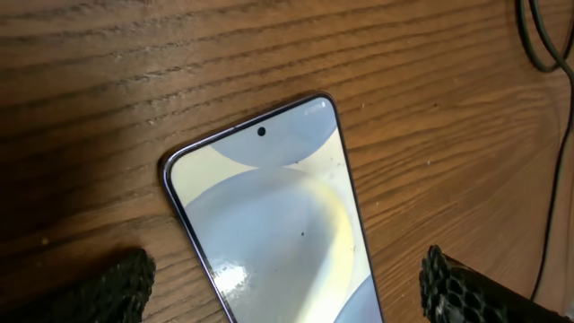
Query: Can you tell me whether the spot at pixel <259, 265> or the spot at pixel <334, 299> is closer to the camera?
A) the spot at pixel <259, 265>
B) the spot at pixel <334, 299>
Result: A
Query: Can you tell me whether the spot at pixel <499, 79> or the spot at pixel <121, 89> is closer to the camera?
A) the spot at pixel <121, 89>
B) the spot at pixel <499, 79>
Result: A
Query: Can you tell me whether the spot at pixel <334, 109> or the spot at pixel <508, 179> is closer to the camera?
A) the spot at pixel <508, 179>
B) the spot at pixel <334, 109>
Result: B
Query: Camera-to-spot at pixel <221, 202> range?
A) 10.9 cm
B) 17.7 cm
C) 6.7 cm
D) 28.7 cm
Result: A
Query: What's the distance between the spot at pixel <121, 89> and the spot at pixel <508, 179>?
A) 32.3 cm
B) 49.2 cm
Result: A
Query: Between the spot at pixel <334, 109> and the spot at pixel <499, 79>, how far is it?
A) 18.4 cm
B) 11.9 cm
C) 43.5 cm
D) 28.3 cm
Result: A
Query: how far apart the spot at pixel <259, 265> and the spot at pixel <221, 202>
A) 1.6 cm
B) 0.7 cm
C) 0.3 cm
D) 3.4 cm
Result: D
